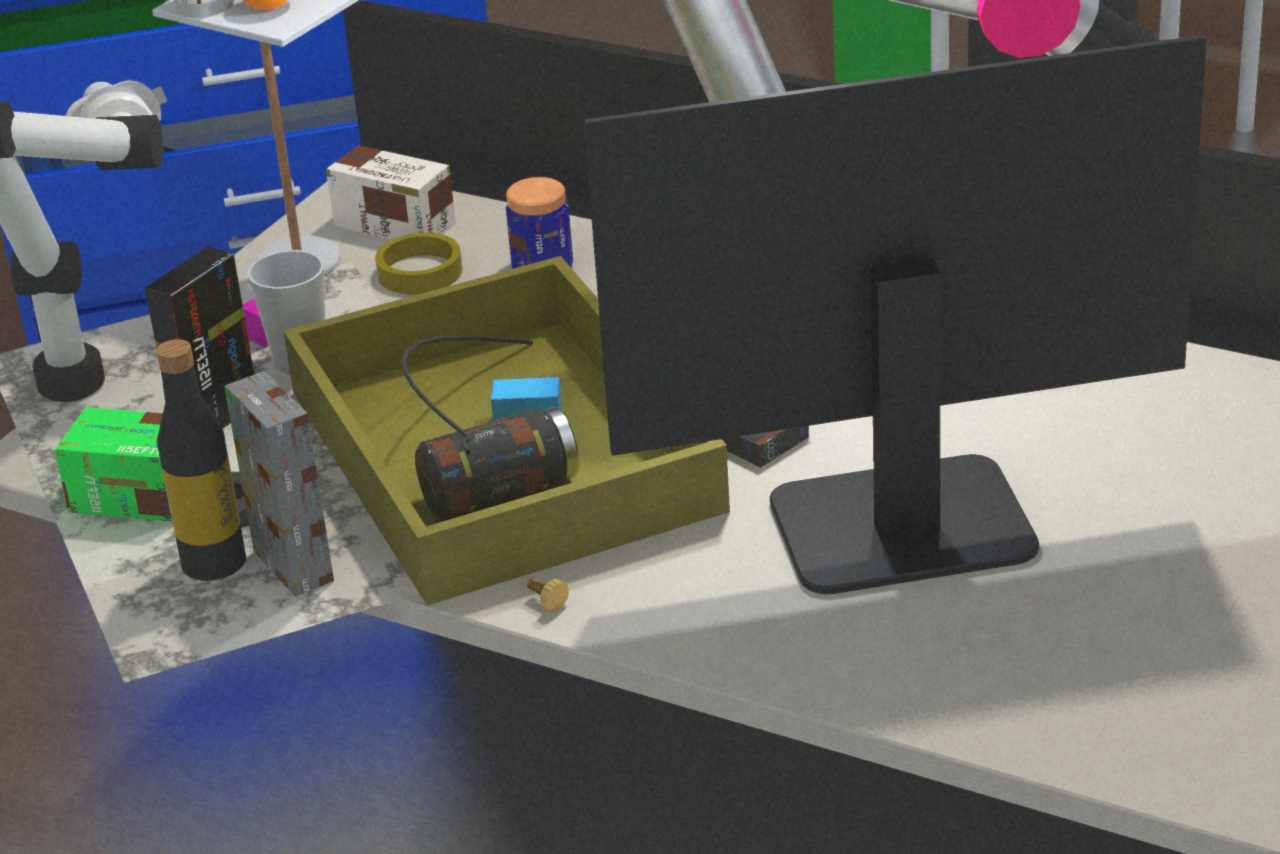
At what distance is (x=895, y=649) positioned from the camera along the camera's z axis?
220.2 cm

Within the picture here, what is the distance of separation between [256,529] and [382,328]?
328 mm

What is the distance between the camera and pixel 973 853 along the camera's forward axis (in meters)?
2.891

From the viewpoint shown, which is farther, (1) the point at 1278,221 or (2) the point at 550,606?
(1) the point at 1278,221

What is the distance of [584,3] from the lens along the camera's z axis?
489.6 centimetres

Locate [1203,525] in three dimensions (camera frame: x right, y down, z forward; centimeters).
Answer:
(51.0, 8.9, 232.4)

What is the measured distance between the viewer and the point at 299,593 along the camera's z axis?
231.7cm

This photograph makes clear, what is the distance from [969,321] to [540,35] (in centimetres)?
81.3

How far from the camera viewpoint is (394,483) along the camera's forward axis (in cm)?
232.6

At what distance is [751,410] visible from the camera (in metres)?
2.248

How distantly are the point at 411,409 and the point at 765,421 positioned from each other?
1.494 feet

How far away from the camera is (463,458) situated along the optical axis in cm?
236.2

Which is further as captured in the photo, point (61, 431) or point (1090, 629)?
point (61, 431)

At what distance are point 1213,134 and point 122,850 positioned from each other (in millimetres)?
2262

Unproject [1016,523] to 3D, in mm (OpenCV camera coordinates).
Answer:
(341, 87, 2327)

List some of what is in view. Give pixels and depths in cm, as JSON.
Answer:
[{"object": "bottle", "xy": [196, 472], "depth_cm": 228.1}]

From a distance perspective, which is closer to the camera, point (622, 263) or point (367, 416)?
point (622, 263)

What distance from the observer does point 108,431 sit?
7.978ft
